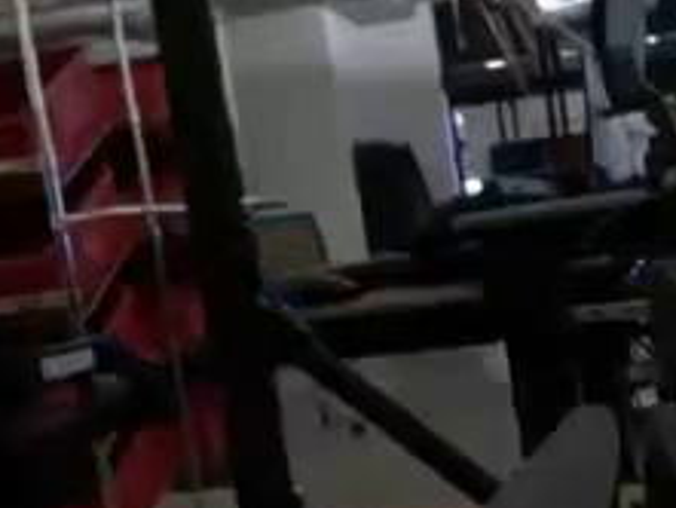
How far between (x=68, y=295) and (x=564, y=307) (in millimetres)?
1684

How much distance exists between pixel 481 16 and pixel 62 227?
3.118 meters

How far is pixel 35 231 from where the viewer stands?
8.547 ft

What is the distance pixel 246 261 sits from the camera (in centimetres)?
86.1

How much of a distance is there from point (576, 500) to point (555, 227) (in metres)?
1.010

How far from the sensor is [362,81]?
205.35 inches

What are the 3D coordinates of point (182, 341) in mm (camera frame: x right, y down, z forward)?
(-415, 245, 2895)

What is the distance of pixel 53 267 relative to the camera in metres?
2.505

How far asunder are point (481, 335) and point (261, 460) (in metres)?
0.363

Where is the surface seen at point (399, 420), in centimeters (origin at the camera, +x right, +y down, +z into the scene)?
(5.0, 13.0, 77.3)

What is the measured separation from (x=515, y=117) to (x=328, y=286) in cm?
383.8

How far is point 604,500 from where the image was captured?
76 mm

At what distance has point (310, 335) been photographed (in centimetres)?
82.2

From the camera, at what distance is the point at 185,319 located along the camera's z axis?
9.502 feet

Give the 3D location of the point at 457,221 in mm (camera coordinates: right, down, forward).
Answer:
(141, -37, 1146)

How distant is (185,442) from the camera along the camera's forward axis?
2983 mm

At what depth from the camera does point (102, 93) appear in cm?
276.0
